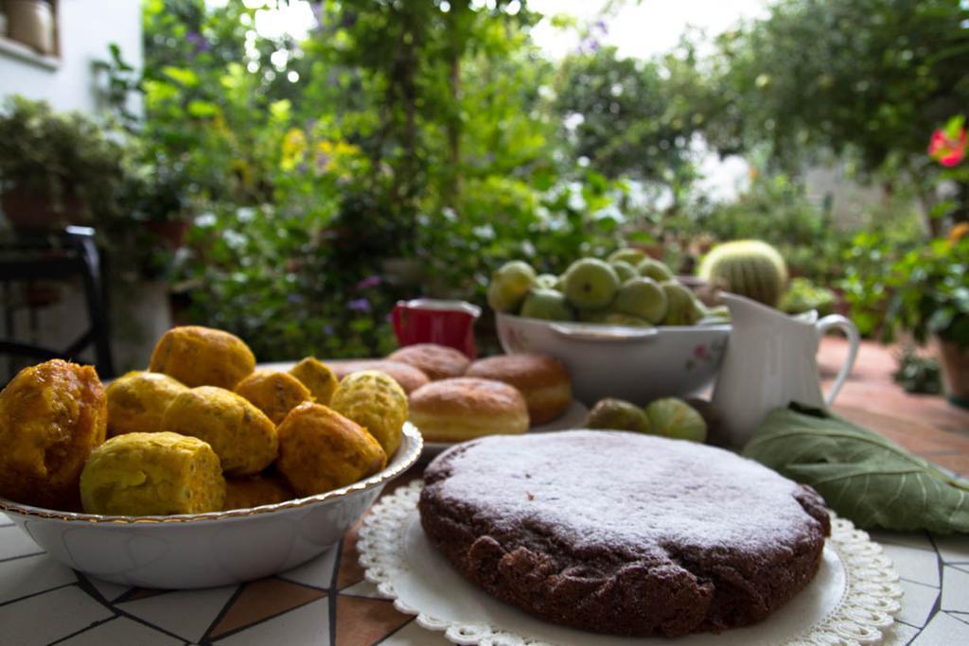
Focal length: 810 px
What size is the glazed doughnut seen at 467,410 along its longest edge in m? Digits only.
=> 0.098
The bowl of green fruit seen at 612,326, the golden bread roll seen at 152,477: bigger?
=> bowl of green fruit
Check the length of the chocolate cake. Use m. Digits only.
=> 0.242
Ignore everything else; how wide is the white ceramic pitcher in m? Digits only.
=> 0.144
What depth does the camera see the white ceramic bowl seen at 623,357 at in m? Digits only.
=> 0.811
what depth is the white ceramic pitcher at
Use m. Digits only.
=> 0.757
